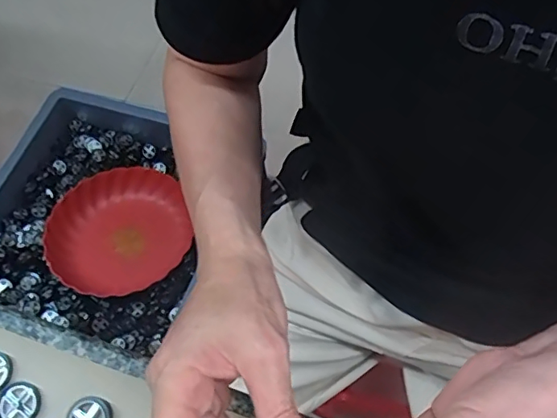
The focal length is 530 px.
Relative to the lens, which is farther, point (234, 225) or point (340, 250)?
point (340, 250)

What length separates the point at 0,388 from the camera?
0.33 metres

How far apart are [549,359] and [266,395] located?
0.13 m

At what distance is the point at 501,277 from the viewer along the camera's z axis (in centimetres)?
37.4

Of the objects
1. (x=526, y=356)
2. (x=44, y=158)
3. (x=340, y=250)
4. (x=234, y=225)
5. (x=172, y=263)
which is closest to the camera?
(x=526, y=356)

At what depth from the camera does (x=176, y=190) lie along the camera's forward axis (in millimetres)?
942

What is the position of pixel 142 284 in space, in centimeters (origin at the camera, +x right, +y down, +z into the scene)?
(-21.0, 11.8, 80.9)

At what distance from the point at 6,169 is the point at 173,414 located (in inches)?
30.90

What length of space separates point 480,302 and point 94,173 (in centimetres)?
73.5

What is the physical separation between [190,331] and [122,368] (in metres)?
0.12

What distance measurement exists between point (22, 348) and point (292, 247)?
0.852 ft

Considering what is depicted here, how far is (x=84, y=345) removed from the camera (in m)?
0.34

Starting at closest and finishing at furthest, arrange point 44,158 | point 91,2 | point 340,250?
point 340,250 < point 44,158 < point 91,2

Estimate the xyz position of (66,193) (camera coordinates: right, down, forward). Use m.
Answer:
(-0.359, -0.024, 0.901)

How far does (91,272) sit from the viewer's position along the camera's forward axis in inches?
32.46

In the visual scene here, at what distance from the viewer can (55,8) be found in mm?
1651

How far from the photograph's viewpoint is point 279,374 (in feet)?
0.78

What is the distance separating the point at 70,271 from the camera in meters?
0.82

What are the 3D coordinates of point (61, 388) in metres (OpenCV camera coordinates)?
(-0.137, 0.114, 0.328)

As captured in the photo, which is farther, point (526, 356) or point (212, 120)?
point (212, 120)

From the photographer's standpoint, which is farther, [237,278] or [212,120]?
[212,120]

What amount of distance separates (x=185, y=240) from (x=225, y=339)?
25.14 inches

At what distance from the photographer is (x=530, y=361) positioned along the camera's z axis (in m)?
0.24
